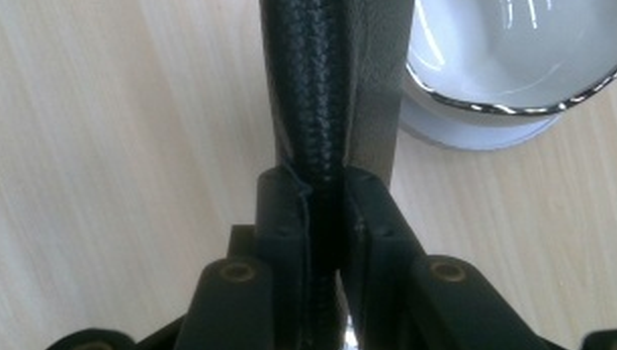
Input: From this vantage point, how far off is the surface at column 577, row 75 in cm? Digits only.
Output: 22.3
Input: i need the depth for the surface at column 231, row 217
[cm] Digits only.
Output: 27.9
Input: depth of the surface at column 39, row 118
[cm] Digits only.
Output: 25.2
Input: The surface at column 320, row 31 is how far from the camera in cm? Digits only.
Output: 8.7
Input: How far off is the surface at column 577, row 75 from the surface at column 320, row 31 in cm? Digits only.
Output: 18.8
